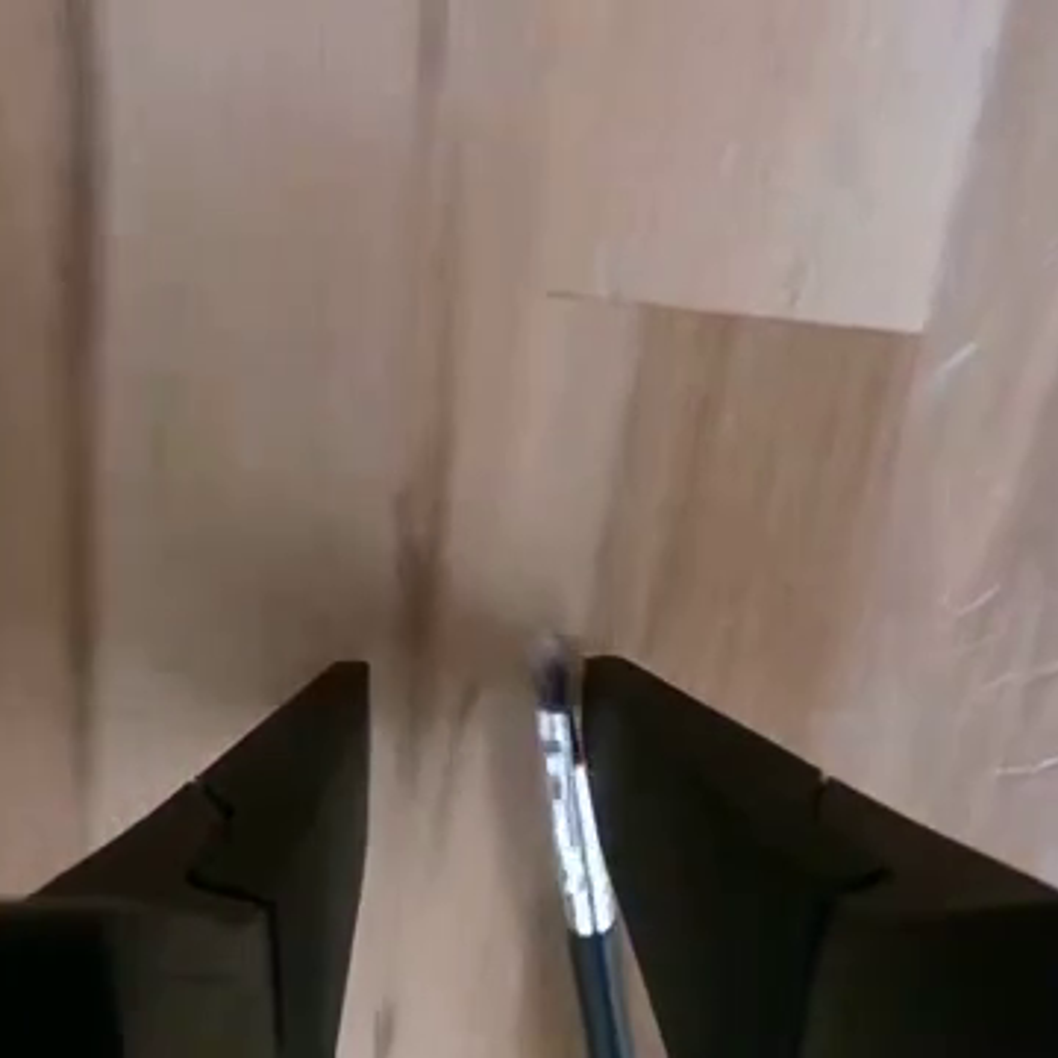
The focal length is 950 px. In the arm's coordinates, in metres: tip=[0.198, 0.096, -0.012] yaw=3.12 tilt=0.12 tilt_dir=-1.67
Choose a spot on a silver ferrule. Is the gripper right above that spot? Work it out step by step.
Silver ferrule: at (559, 792)
Going straight down, the gripper lands at: (491, 689)
Gap right in the picture ~ 0.008 m
Gap up in the picture ~ -0.011 m
Picture right, in the arm's axes = (cos(yaw), sin(yaw)) = (cos(3.12), sin(3.12)) = (-1.000, 0.022)
Picture up, in the arm's axes = (-sin(yaw), cos(yaw)) = (-0.022, -1.000)
Move = gap right * picture right + gap up * picture up = 0.008 * (-1.000, 0.022) + (-0.011) * (-0.022, -1.000) = (-0.008, 0.011) m
New position = tip + move = (0.198, 0.096) + (-0.008, 0.011) = (0.190, 0.107) m
Distance to move = sqrt((-0.008)**2 + 0.011**2) = 0.014 m
Lined up (within 0.02 m)? 0.014 < 0.02, so yes
